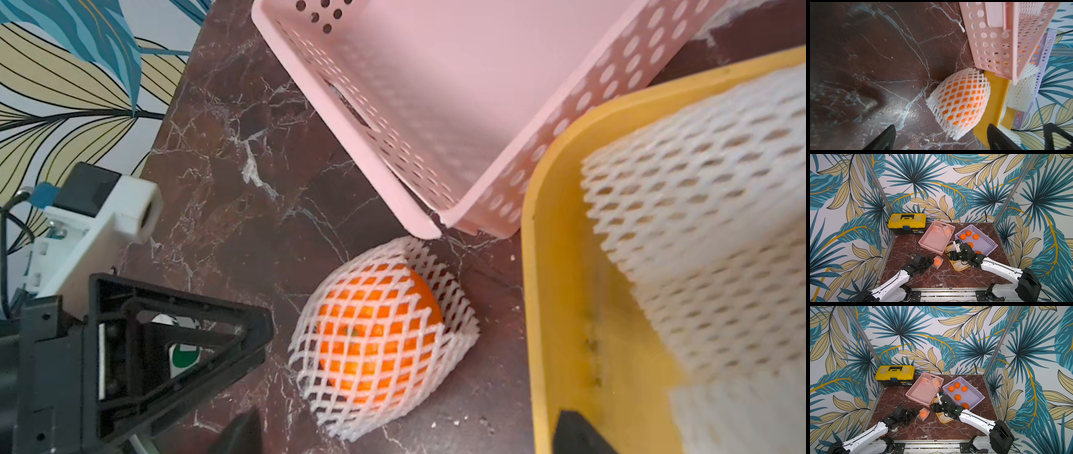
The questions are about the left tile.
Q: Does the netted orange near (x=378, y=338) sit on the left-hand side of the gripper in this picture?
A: Yes.
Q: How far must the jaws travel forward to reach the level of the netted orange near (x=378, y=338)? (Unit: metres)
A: The netted orange near (x=378, y=338) is 0.094 m ahead.
